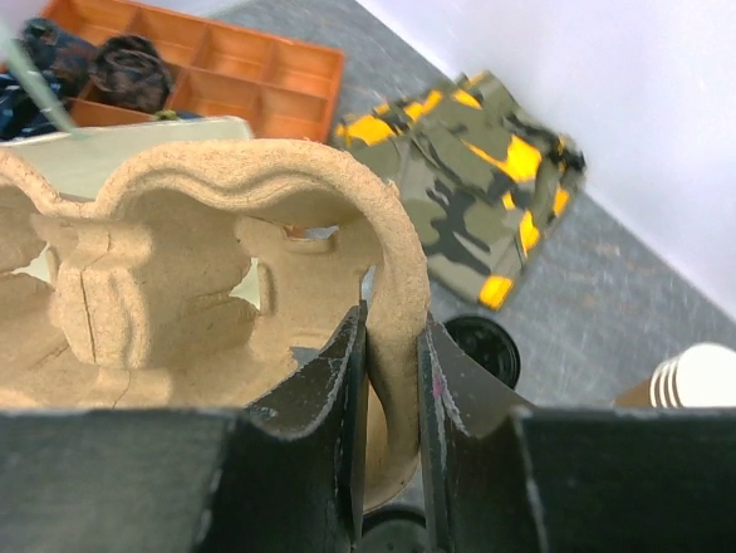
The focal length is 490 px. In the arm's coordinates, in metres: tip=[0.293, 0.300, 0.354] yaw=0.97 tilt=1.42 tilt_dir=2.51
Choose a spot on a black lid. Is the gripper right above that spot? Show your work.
Black lid: pixel (479, 336)
Going straight down, the gripper lands at: (393, 320)
Offset right in the picture ≈ 0.146 m
Offset up in the picture ≈ 0.123 m (measured parallel to the ground, though from here the point appears below the landing spot)
Picture right, in the arm's axes = (cos(yaw), sin(yaw)) = (cos(0.97), sin(0.97)) = (0.565, 0.825)
Picture up, in the arm's axes = (-sin(yaw), cos(yaw)) = (-0.825, 0.565)
Move = offset right × picture right + offset up × picture up = 0.146 × (0.565, 0.825) + 0.123 × (-0.825, 0.565) = (-0.019, 0.190) m
Target = tip + move = (0.293, 0.300) + (-0.019, 0.190) = (0.274, 0.490) m
Length of the move = √((-0.019)² + 0.190²) = 0.191 m
Lined up (within 0.02 m)? 0.191 ≥ 0.02, so no
